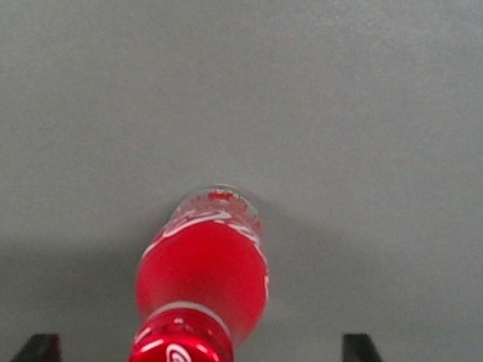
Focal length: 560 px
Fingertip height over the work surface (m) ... 0.165
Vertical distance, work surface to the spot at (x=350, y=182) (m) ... 0.000
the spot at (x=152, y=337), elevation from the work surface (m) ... 0.183
